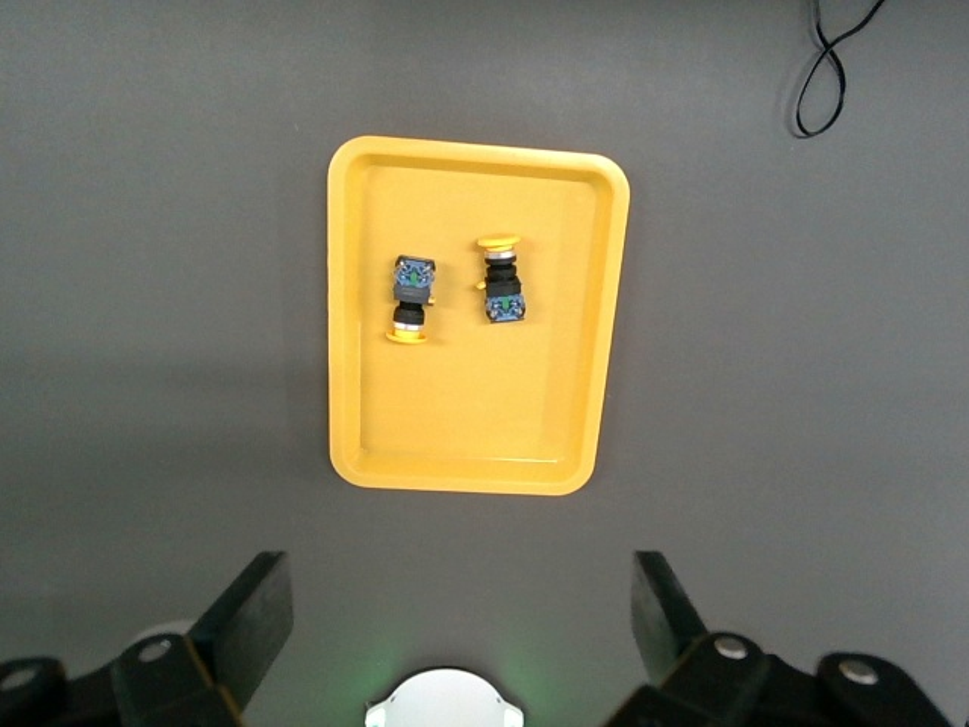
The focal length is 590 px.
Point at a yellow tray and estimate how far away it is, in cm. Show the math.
Pixel: (489, 408)
Edges: (463, 489), (480, 146)
Apparent size = √((480 − 463)² + (489 − 146)²) = 343 px
Physical size ≈ 33.1 cm
Depth = focal length × physical size / apparent size = 590 × 33.1 / 343 = 56.9 cm
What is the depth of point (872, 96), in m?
0.530
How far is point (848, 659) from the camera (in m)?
0.099
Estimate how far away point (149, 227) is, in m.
0.540
